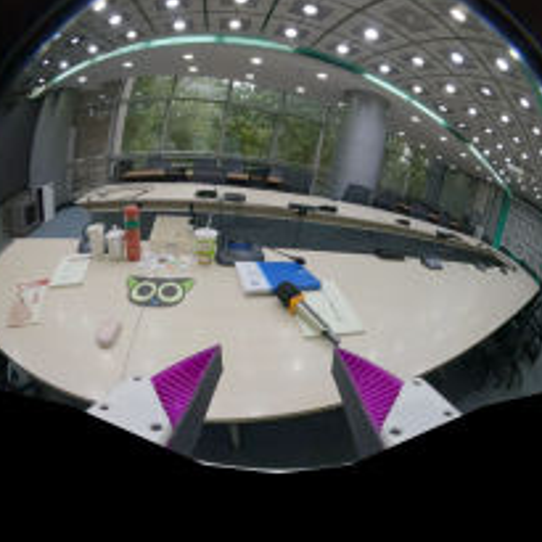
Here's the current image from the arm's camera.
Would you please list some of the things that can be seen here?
There is a microphone with a dark and orange top, a blue folder or booklet, a red bottle, a cup, an owl-like mat with big eyes, a pink rounded object, and some papers.
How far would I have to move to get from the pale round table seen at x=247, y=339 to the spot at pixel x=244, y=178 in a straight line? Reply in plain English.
As the crow flies, the pale round table seen at x=247, y=339 to the spot at pixel x=244, y=178 is 3.60 metres.
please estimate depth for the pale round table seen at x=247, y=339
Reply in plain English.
From where the picture was taken, the pale round table seen at x=247, y=339 is about 0.59 metres away.
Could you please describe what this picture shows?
A gripper with purple ridged fingers faces a pale table holding assorted objects in a large meeting room with big windows.
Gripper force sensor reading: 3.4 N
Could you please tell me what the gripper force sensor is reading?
The gripper force sensor is reading 3.4 N.
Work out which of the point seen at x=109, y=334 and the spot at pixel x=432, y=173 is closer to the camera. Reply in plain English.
In the comparison between the point seen at x=109, y=334 and the spot at pixel x=432, y=173, the closer to the camera is the point seen at x=109, y=334.
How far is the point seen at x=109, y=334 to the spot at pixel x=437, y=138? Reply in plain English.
The segment joining the point seen at x=109, y=334 and the spot at pixel x=437, y=138 has a length of 7.53 metres.
